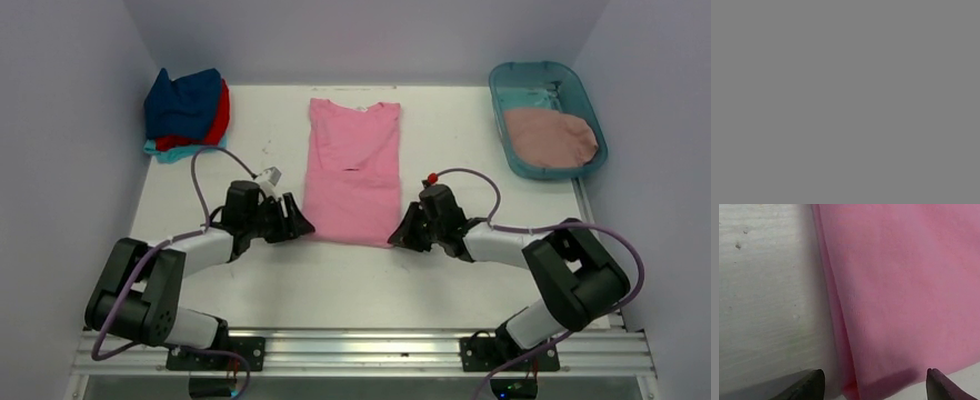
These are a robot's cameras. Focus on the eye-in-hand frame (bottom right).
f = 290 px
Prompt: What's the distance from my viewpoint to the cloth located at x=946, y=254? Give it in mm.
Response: 180

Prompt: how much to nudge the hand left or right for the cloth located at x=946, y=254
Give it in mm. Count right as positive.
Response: 43

